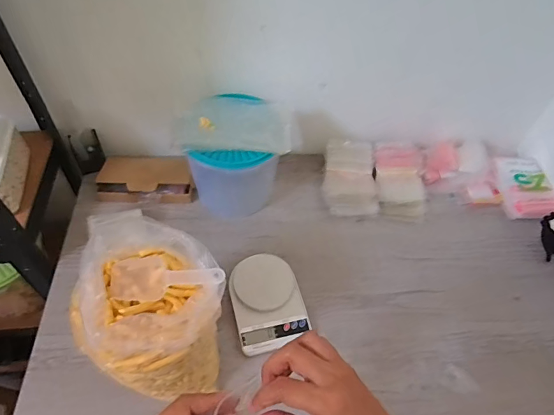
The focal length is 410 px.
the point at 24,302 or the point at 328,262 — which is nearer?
the point at 328,262

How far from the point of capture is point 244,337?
0.728 m

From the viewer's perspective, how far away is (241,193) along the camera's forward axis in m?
0.907

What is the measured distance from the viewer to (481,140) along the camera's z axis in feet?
3.225

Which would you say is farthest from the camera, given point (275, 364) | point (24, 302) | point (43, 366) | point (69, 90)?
point (24, 302)

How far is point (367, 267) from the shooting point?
2.738ft

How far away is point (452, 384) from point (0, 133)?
0.923m

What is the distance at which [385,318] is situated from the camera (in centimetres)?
76.3

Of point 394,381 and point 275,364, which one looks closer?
point 275,364

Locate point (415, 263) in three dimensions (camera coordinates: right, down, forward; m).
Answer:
(0.297, 0.120, 0.870)

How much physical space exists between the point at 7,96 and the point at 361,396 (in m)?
0.823

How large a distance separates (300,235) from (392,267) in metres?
0.203

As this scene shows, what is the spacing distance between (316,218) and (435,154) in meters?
0.337

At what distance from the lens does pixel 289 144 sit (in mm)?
750

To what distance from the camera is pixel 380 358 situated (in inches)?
28.59

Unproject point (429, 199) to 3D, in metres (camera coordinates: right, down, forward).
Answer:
(0.356, -0.019, 0.949)

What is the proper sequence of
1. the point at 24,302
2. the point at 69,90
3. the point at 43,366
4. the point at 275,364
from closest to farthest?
the point at 275,364
the point at 43,366
the point at 69,90
the point at 24,302

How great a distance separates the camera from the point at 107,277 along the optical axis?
544mm

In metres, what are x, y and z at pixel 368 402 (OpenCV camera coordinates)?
(0.080, 0.171, 0.355)

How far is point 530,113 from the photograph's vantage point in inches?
36.95

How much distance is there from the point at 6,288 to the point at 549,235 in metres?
1.208

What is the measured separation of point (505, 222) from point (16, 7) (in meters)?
1.064

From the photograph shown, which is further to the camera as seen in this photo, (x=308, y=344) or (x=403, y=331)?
(x=403, y=331)
